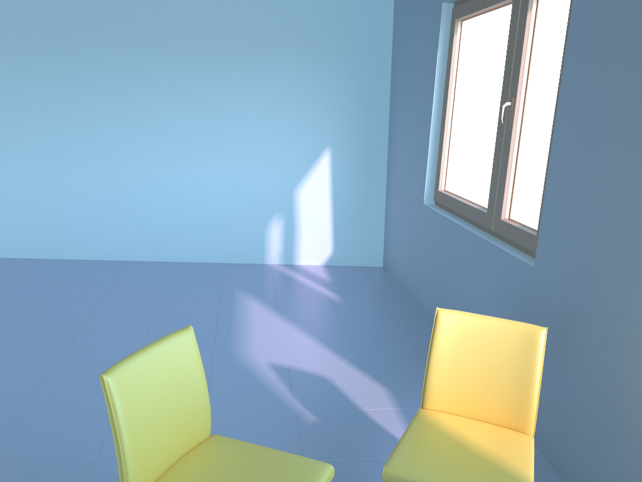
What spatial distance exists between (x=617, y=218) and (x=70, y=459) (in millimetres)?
2115

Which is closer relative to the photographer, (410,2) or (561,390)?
(561,390)

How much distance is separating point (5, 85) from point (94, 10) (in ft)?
2.90

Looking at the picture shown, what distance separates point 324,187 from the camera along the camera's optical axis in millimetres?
4643

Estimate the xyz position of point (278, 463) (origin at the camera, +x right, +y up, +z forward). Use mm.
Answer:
(-116, -603, 1508)

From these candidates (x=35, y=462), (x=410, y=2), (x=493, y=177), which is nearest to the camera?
(x=35, y=462)

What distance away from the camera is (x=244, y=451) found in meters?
1.56

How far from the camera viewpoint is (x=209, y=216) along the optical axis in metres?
4.56

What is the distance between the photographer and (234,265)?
15.2 ft

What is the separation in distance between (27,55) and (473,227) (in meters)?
3.53

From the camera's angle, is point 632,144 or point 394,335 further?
point 394,335

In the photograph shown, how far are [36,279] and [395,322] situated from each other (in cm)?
259

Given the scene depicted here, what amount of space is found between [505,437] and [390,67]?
3554 millimetres

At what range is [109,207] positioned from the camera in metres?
4.48

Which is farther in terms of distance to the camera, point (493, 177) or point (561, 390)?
point (493, 177)

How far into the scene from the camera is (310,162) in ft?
15.1

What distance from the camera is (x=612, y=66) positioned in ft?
6.08

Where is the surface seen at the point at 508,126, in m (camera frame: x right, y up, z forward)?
(0.90, 0.55, 2.68)

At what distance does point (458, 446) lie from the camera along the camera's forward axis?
163cm

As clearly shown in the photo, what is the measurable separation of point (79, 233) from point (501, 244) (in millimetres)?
3358

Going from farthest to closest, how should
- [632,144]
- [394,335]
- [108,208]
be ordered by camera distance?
[108,208] > [394,335] > [632,144]

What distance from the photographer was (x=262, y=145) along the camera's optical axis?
4.53 metres

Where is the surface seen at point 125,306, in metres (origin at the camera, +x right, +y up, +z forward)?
(-1.26, -0.42, 3.60)
